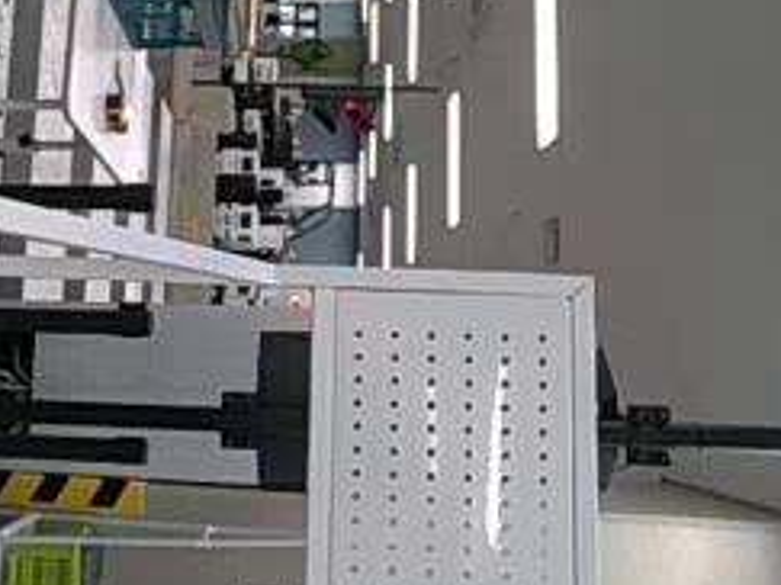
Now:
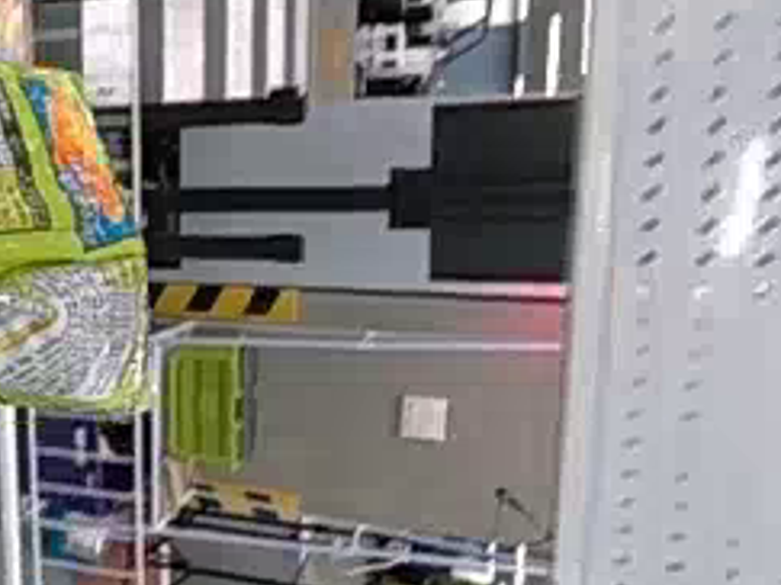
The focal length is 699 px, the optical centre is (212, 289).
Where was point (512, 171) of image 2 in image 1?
hidden
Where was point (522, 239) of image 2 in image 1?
hidden
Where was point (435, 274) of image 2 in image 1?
[262, 484]
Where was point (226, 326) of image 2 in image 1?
[71, 519]
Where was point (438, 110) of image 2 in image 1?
[265, 335]
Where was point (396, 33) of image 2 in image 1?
[250, 212]
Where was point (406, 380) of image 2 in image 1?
[245, 574]
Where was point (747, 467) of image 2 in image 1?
out of view
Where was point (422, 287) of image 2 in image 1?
[260, 480]
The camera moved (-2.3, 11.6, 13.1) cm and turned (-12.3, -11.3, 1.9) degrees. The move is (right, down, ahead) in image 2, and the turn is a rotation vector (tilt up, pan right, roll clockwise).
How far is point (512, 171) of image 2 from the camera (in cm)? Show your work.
In image 1: hidden, so can't triangulate
Depth by eye ≈ 121.0 cm
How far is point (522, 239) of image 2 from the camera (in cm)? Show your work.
In image 1: hidden, so can't triangulate
Depth by eye ≈ 124.1 cm
